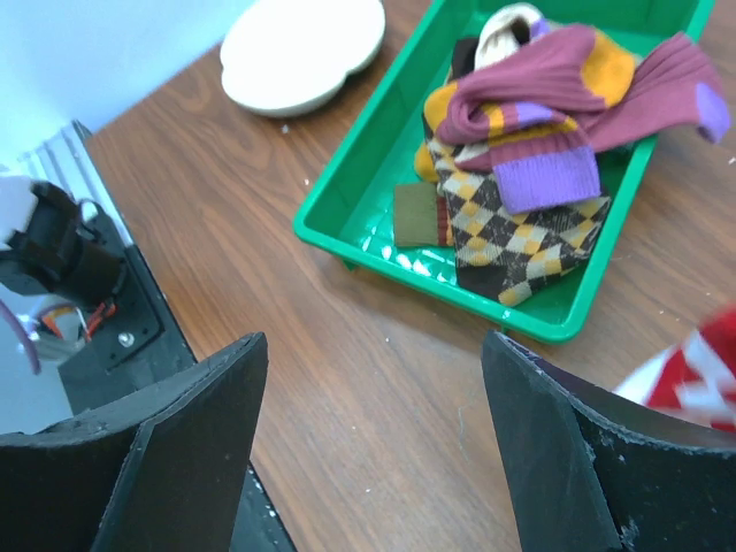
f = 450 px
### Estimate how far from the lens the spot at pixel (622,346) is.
The depth at the spot at pixel (622,346) is 13.6 inches.

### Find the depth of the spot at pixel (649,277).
The z-distance from the camera to the spot at pixel (649,277) is 14.2 inches.

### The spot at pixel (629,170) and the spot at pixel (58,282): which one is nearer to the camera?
For the spot at pixel (629,170) versus the spot at pixel (58,282), closer to the camera is the spot at pixel (629,170).

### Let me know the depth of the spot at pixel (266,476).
The spot at pixel (266,476) sits 14.7 inches from the camera.

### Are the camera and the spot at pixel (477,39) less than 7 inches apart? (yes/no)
No.

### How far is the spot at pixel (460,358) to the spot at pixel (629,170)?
The estimated distance from the spot at pixel (629,170) to the spot at pixel (460,358) is 7.6 inches.

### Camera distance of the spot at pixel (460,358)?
Looking through the camera, the spot at pixel (460,358) is about 14.7 inches away.

